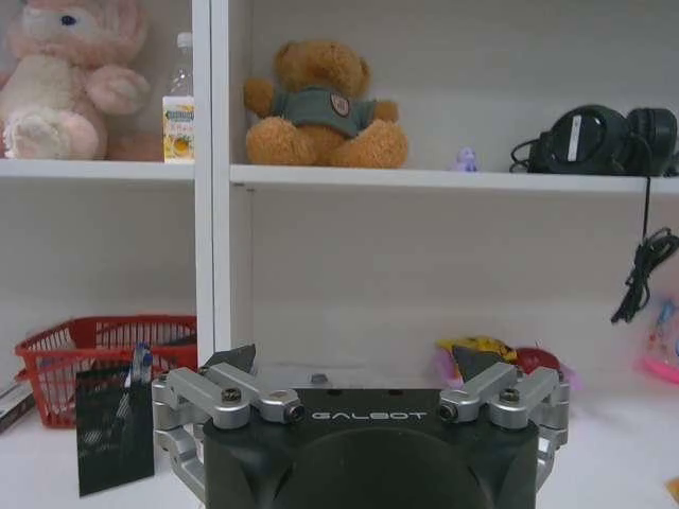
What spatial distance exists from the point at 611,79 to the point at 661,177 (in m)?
0.285

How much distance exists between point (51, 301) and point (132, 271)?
14.1 cm

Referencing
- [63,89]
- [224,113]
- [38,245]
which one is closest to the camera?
[224,113]

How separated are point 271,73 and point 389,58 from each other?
0.654ft

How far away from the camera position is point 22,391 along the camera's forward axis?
604mm

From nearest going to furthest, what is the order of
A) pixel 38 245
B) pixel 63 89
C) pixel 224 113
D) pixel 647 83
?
pixel 224 113
pixel 63 89
pixel 38 245
pixel 647 83

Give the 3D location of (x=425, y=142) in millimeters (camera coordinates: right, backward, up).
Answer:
(156, -714, 200)

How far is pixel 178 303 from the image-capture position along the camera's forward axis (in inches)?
27.65

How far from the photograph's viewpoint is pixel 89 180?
479 millimetres

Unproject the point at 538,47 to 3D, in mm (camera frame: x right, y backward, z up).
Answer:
(350, -710, 366)

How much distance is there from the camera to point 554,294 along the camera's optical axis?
2.510ft

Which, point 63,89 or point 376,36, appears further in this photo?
point 376,36

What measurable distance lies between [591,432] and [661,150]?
15.16 inches

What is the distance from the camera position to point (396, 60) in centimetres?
69.1

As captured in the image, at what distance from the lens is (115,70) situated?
0.533 m

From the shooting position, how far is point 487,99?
0.714 metres

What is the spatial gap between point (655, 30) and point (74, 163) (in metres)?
0.936

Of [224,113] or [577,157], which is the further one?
[577,157]

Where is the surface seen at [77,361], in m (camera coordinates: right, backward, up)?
(-0.320, -0.512, -0.128)

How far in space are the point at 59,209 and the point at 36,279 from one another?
0.123 meters

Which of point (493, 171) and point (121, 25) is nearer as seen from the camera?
point (121, 25)

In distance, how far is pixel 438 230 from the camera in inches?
28.72

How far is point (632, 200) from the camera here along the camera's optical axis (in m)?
0.755
